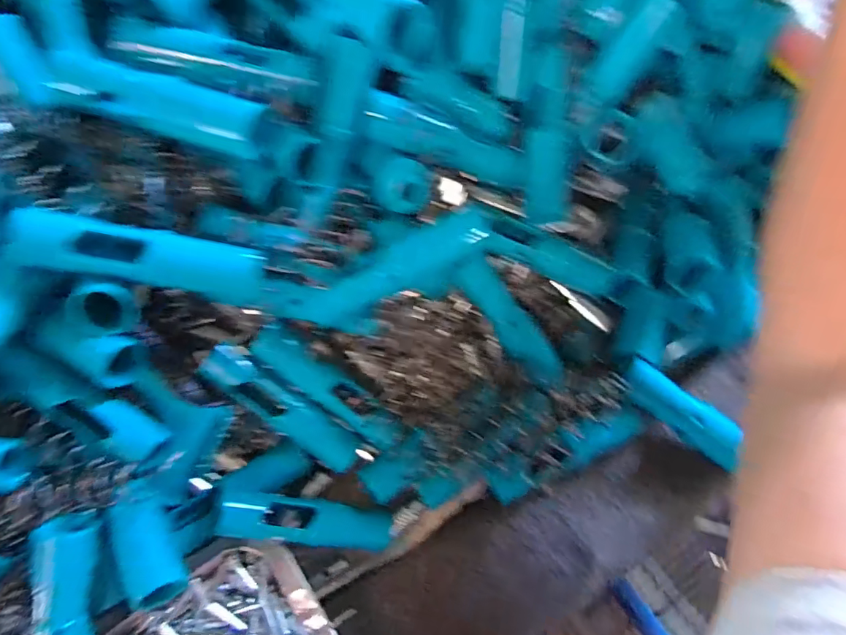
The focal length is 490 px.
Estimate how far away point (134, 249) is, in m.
0.266
